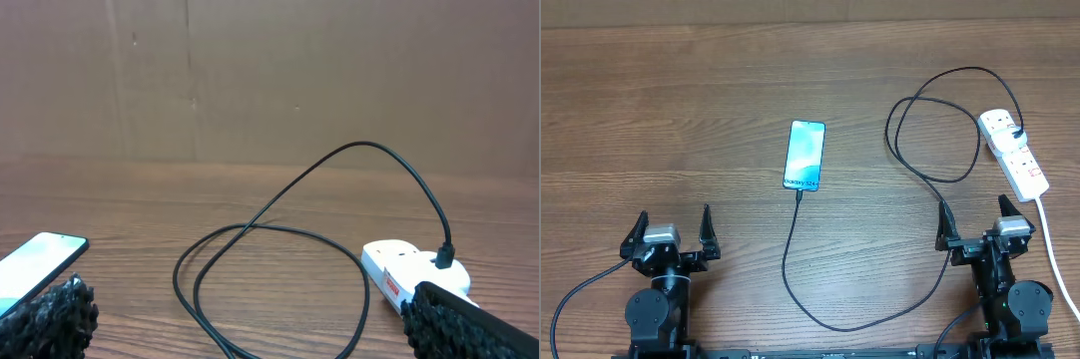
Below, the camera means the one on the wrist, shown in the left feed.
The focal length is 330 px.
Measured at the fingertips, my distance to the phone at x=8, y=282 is 36.5 cm.
